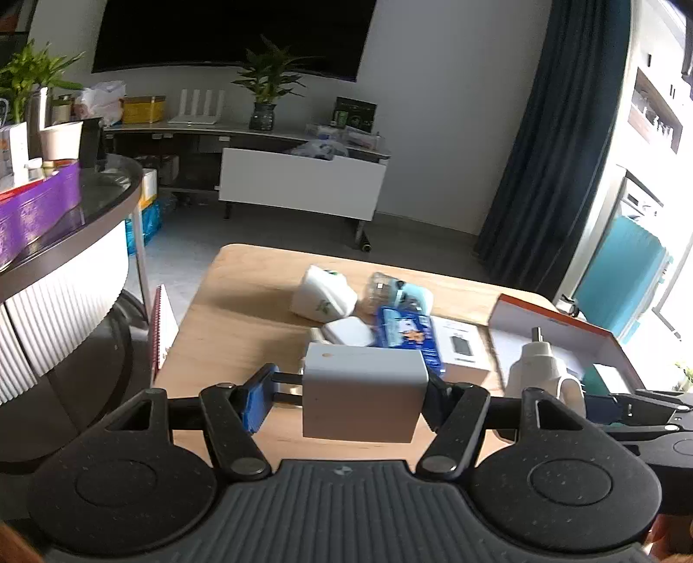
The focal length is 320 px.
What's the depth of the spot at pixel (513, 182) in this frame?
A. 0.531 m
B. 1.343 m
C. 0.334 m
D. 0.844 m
B
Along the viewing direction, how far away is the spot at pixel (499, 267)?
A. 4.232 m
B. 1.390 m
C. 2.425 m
B
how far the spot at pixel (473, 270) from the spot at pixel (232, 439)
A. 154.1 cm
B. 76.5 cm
A
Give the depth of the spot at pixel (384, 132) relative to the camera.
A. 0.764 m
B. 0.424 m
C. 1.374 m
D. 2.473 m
C
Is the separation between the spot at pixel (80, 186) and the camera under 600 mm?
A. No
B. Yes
B
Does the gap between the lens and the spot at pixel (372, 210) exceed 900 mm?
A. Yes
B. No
A
